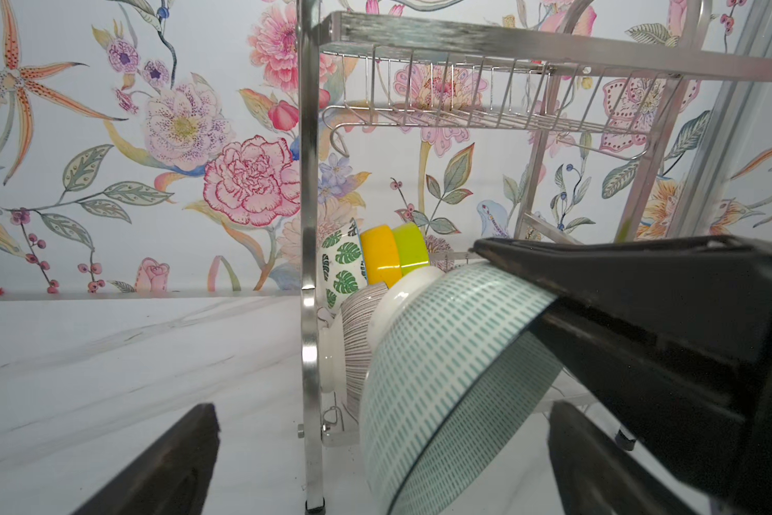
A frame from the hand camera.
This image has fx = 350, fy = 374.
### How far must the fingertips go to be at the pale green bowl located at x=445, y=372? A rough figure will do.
Around 2 cm.

